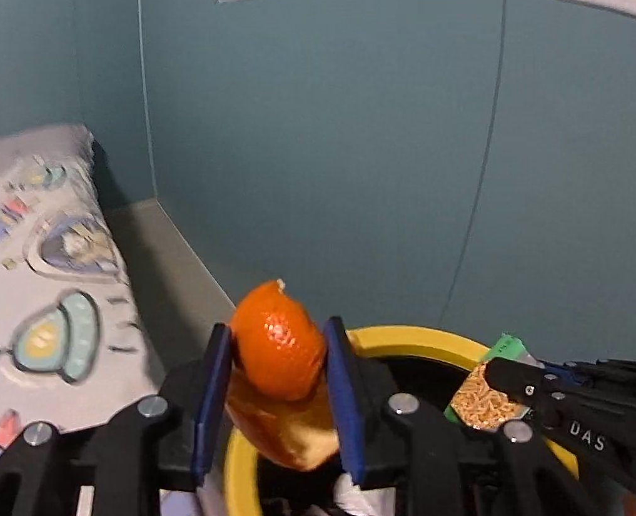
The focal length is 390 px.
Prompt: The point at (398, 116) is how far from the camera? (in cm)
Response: 43.9 centimetres

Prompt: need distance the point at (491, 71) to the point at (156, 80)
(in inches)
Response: 50.4 inches

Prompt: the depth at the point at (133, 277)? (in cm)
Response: 122.8 centimetres

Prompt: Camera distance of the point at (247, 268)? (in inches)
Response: 38.2 inches

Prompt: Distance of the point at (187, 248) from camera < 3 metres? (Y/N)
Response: Y

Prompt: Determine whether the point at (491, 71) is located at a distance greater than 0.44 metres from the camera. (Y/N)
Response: N

